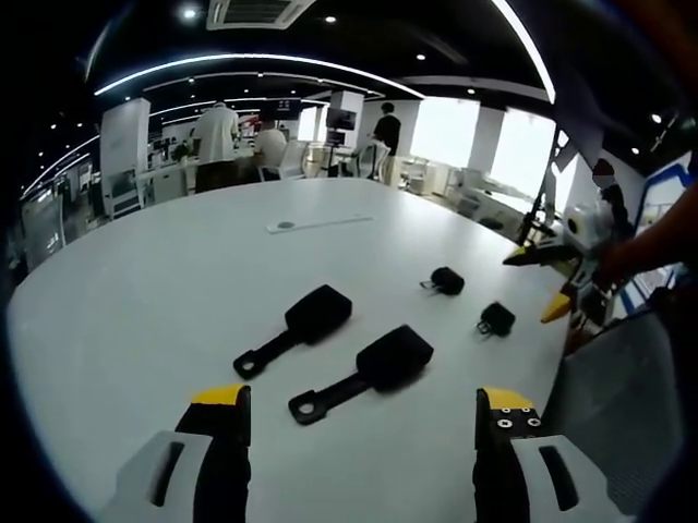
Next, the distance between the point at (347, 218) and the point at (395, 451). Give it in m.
0.565 metres
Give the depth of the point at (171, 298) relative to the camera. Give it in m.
0.272 metres
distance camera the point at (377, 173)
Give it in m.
2.846 metres
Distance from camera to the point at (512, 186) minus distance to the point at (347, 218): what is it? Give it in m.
2.540 metres
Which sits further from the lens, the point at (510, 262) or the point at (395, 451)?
the point at (510, 262)
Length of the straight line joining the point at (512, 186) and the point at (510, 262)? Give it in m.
4.041 metres
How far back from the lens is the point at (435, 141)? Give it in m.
4.101 metres
